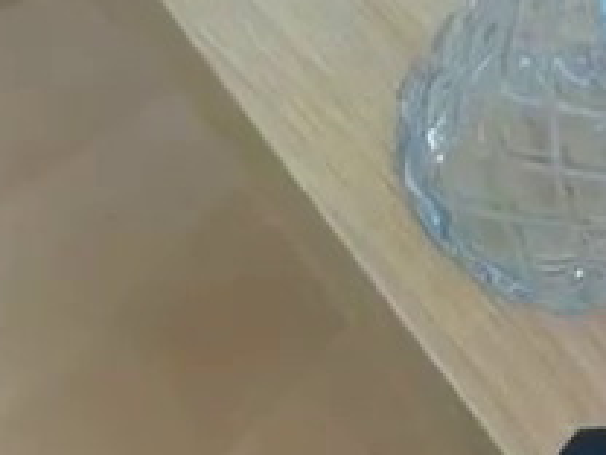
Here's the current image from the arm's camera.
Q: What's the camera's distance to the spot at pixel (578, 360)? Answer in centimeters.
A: Its depth is about 14.4 centimeters.
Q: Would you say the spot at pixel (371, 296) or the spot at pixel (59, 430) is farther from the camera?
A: It would be the spot at pixel (59, 430).
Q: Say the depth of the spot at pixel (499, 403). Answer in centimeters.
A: 13.4 centimeters or so.
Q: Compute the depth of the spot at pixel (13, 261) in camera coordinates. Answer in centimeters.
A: It's 27.8 centimeters away.
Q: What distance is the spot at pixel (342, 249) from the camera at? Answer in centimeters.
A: It's 13.7 centimeters away.
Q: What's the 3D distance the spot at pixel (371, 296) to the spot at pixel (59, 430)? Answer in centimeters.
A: Roughly 14.9 centimeters.
